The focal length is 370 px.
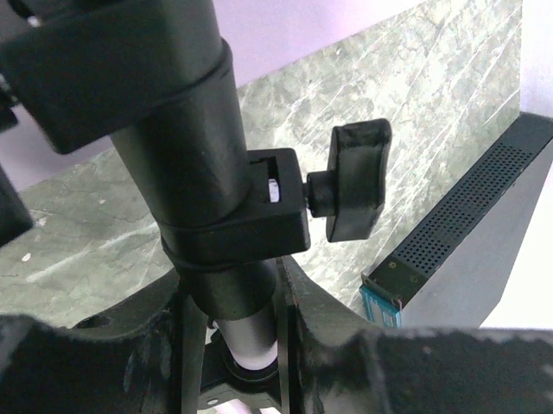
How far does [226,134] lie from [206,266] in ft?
0.107

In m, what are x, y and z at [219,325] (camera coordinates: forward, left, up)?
(0.110, 0.017, -0.035)

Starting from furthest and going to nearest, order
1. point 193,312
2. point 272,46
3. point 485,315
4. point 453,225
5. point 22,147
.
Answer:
1. point 485,315
2. point 453,225
3. point 272,46
4. point 22,147
5. point 193,312

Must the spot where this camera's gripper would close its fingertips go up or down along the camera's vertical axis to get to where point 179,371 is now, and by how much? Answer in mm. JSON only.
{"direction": "down", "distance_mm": 18}

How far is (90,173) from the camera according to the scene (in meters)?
0.139

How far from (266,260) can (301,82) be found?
4.94 inches

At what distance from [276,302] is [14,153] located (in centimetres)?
9.9

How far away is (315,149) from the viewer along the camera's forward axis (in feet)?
0.734

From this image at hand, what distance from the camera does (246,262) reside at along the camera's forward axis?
8.6 cm

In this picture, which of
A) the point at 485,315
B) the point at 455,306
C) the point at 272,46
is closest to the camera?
the point at 272,46

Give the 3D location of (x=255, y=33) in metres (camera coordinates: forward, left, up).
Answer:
(0.160, 0.009, 0.075)

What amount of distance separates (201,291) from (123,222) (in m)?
0.084

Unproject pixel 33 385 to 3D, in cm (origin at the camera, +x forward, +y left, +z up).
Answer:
(3.4, 2.4, -1.7)

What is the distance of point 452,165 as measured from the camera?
0.377 metres

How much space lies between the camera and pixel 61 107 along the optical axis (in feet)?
0.160

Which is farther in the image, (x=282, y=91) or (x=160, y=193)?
(x=282, y=91)

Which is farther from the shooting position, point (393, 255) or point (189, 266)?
point (393, 255)

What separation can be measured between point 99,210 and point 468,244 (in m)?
0.354

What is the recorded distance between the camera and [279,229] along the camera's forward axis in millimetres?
81

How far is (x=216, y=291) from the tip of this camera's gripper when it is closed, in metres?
0.057

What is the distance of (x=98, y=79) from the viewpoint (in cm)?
4.9

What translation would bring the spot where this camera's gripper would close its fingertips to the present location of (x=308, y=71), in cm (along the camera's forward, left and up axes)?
(4.3, -3.0, 8.8)

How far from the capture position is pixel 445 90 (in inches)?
11.70

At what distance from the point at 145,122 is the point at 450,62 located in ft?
0.941

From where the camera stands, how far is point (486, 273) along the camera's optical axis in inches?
20.38

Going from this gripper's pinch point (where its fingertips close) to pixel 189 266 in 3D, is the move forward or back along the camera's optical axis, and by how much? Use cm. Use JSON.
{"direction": "back", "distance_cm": 6.3}

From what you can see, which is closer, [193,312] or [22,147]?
[193,312]
